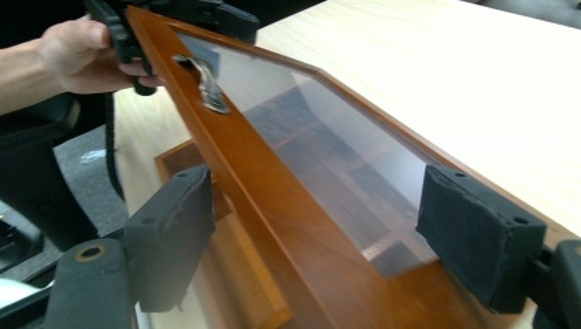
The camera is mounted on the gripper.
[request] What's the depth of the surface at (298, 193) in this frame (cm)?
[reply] 10.9 centimeters
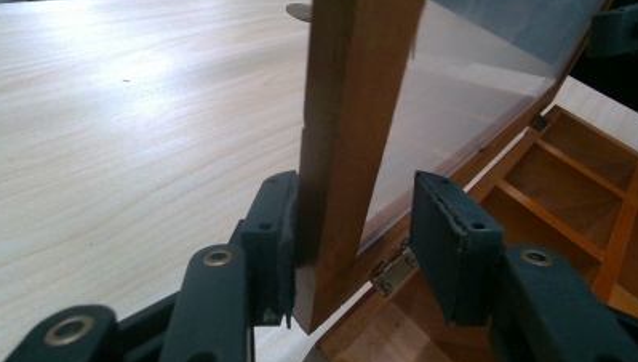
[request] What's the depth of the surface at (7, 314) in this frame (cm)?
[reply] 13.8 centimeters
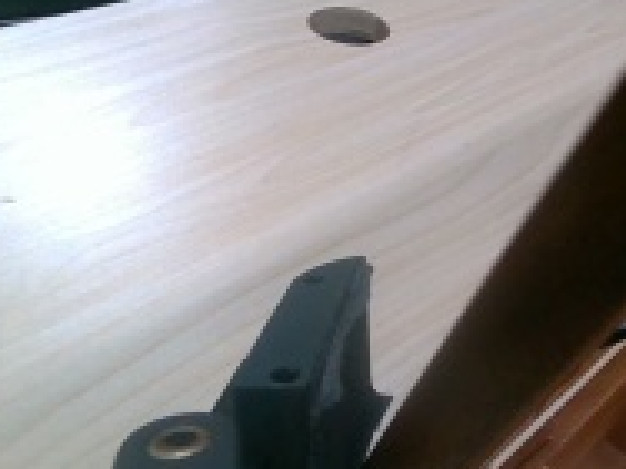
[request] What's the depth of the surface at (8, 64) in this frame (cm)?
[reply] 38.8 centimeters
